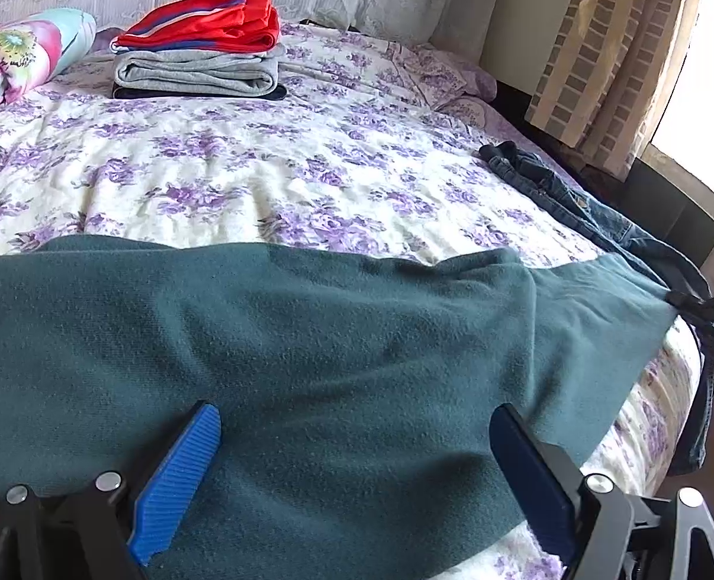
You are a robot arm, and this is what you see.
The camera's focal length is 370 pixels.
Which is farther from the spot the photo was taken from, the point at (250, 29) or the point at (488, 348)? point at (250, 29)
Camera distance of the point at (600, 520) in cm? 5.0
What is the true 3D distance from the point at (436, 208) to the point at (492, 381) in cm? 19.4
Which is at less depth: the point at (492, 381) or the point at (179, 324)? point at (179, 324)
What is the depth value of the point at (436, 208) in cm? 30.0
